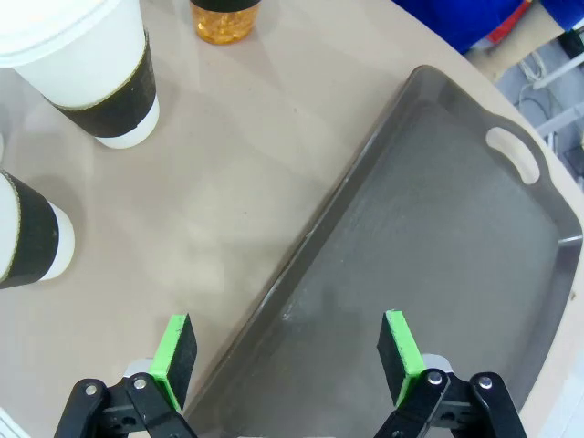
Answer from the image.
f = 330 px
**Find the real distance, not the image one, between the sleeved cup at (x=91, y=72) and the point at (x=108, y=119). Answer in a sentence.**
A straight line from the sleeved cup at (x=91, y=72) to the point at (x=108, y=119) would be 54 millimetres long.

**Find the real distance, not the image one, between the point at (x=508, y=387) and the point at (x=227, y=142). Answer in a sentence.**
A straight line from the point at (x=508, y=387) to the point at (x=227, y=142) would be 361 millimetres long.

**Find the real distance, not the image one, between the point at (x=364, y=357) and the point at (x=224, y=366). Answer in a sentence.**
A straight line from the point at (x=364, y=357) to the point at (x=224, y=366) would be 111 millimetres long.

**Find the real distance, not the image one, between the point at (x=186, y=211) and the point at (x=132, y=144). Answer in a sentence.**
A straight line from the point at (x=186, y=211) to the point at (x=132, y=144) would be 72 millimetres long.

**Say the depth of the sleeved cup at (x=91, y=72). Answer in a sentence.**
The distance between the lens and the sleeved cup at (x=91, y=72) is 129 millimetres.

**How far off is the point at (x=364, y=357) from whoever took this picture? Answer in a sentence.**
From the lens, the point at (x=364, y=357) is about 247 millimetres away.

